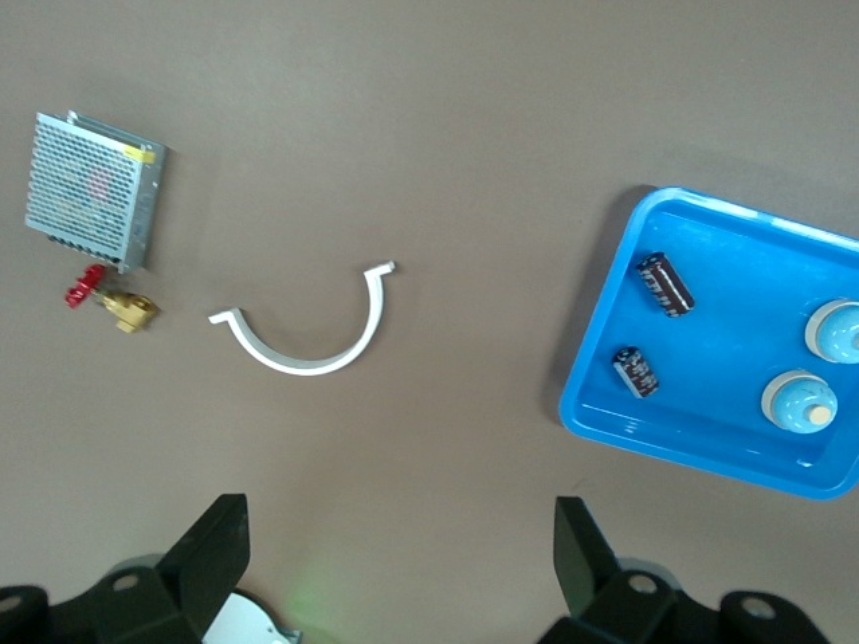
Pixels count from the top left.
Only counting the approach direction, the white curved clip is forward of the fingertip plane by 39.1cm.
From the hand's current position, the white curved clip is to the left.
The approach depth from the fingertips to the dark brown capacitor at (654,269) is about 33.8cm.
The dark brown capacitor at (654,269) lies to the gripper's right.
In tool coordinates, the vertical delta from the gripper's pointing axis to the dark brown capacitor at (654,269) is 8.9cm up.
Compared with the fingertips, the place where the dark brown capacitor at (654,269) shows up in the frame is higher.
